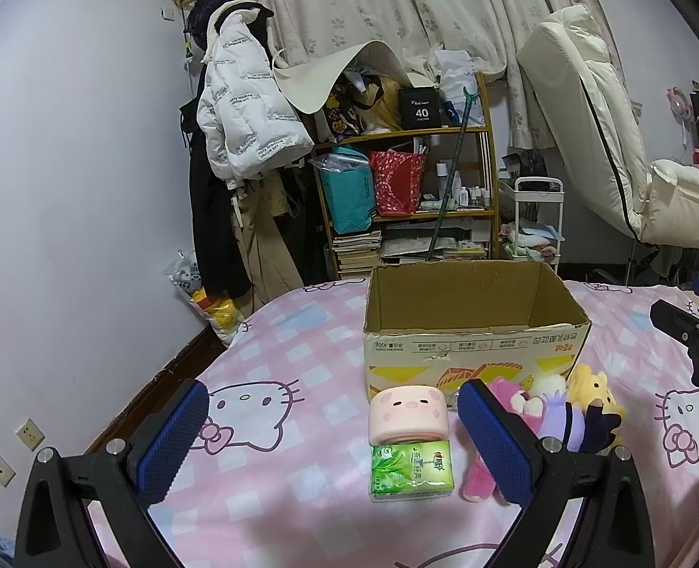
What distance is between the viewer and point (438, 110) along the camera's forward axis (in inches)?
36.72

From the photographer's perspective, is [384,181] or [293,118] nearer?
[293,118]

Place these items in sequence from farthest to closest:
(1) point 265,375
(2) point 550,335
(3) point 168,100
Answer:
(3) point 168,100 → (1) point 265,375 → (2) point 550,335

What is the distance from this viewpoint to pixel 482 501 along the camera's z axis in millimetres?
194

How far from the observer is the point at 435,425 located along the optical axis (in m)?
0.245

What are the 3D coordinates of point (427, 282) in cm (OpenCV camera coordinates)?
(10.5, -0.2, 38.8)

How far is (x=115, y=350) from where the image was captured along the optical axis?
819 millimetres

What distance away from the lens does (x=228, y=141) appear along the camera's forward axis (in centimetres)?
78.5

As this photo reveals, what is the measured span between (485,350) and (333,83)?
89.3cm

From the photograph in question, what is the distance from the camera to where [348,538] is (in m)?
0.184

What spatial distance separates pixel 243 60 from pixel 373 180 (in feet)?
2.197

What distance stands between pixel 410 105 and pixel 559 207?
0.646 m

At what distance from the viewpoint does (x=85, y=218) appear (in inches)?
27.57

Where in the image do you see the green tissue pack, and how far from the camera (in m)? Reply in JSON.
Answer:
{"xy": [411, 469], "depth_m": 0.222}

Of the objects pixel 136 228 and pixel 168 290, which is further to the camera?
pixel 168 290

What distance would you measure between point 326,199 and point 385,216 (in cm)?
23.6

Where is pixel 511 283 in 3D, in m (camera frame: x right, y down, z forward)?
(0.226, -0.002, 0.369)

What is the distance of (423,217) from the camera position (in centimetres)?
109.0
